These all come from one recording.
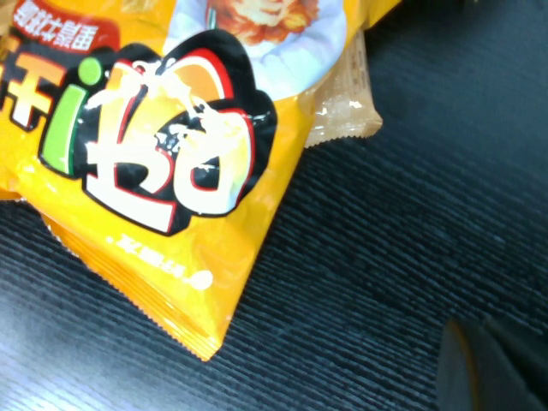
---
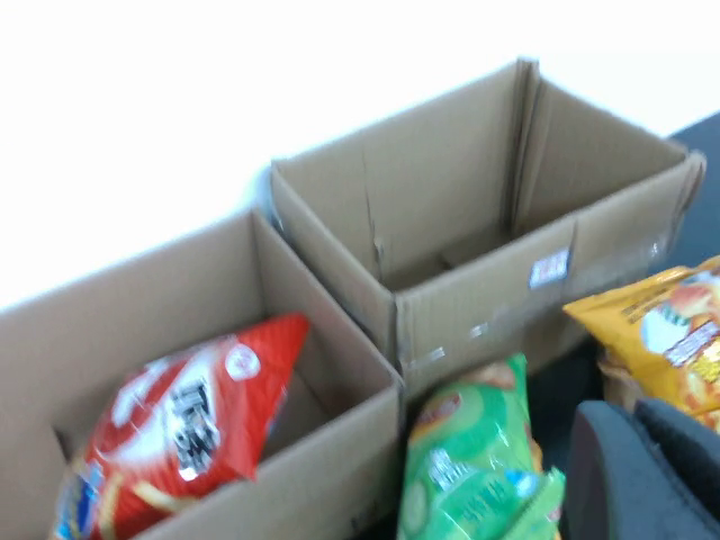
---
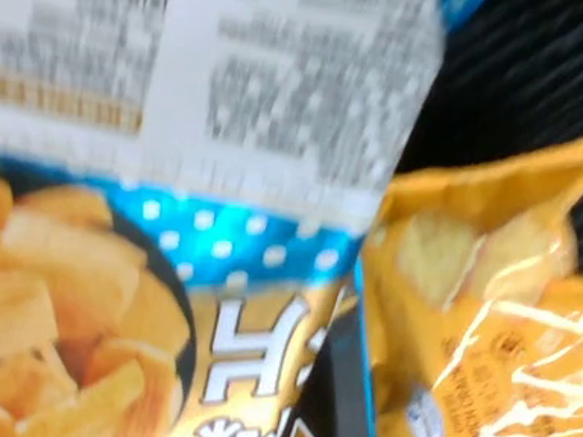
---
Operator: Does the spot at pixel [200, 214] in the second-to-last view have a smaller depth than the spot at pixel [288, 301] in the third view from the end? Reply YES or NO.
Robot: NO
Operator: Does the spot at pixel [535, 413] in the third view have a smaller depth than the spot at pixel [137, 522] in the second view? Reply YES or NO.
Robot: YES
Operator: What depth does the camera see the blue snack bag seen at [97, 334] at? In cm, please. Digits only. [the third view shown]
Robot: 17.5
